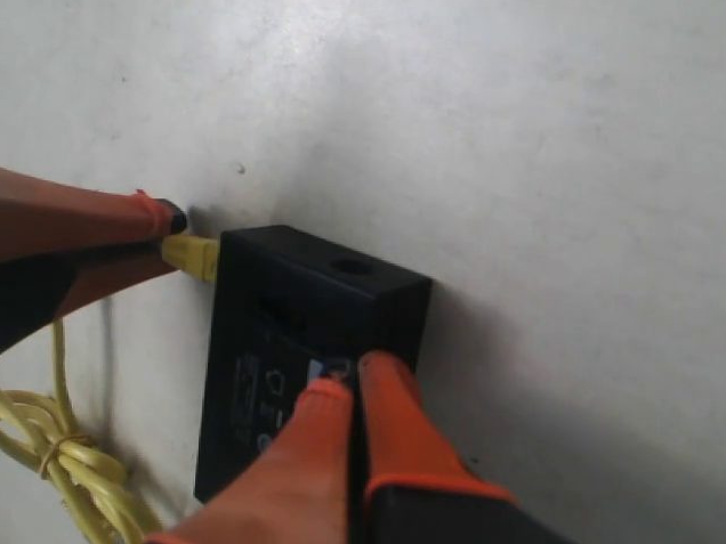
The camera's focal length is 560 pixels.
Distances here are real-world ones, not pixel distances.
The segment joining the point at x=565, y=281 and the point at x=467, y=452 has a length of 0.049m.
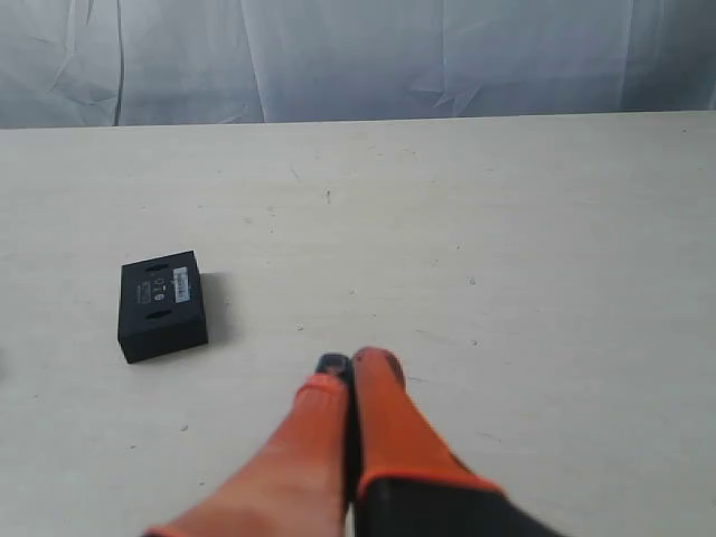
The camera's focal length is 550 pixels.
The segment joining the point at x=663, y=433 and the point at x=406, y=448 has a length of 0.280m.
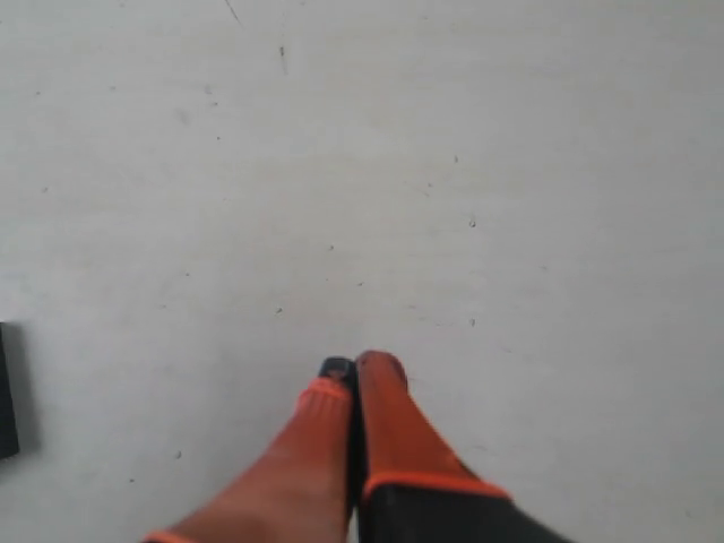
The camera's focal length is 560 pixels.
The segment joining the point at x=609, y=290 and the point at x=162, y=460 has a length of 0.278m.
